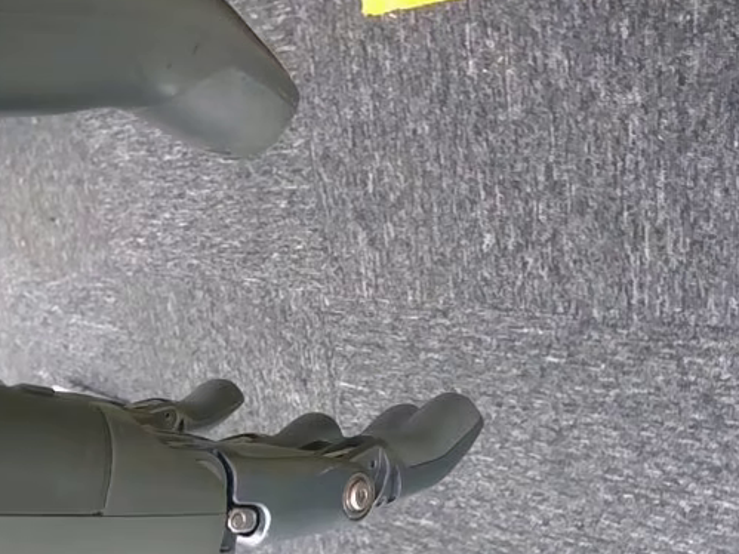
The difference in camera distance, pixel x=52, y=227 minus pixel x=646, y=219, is 54.0cm.
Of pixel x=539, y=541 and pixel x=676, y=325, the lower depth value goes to pixel x=676, y=325.
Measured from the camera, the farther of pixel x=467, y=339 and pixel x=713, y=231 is pixel x=467, y=339.
